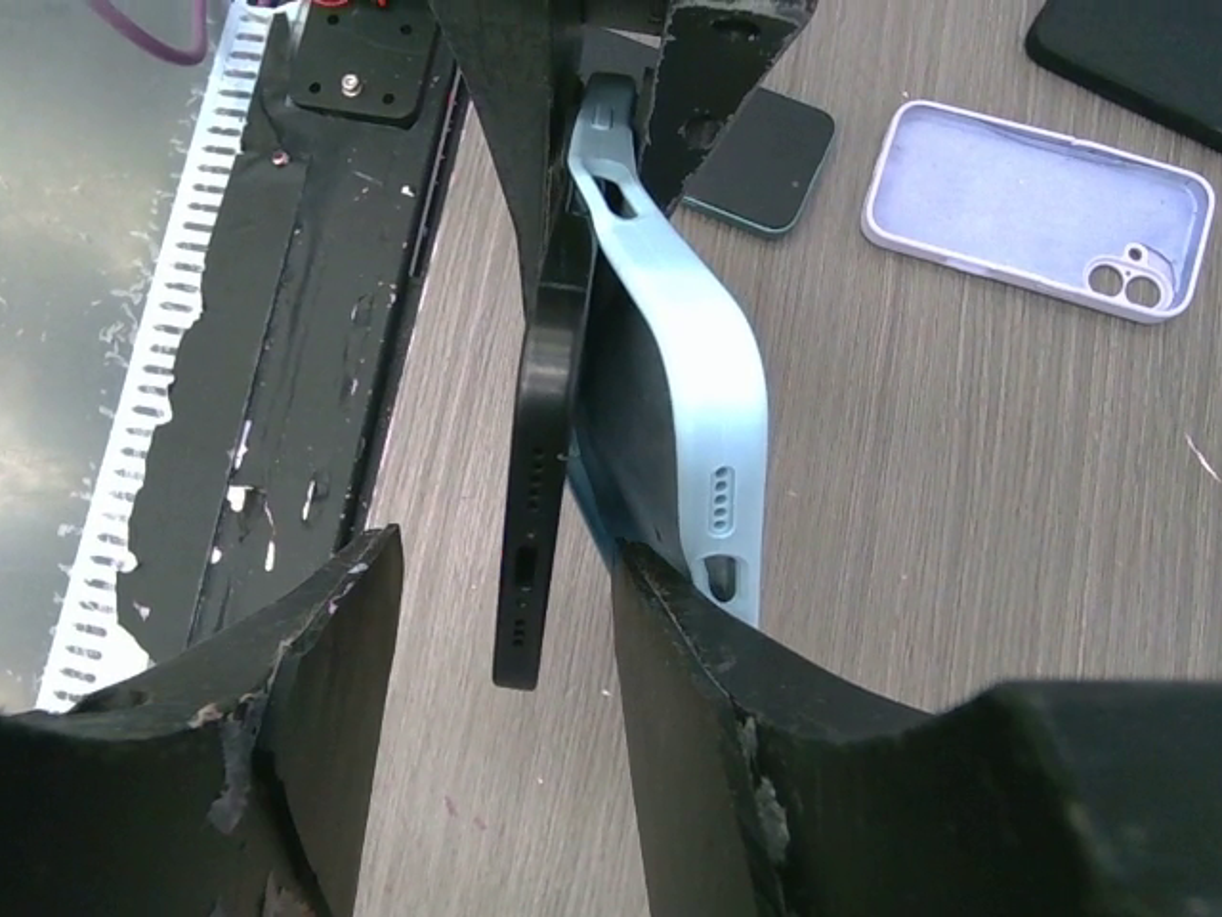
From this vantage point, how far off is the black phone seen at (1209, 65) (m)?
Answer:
0.391 m
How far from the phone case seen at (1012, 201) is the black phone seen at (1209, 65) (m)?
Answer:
0.111 m
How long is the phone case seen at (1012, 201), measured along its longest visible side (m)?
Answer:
0.155 m
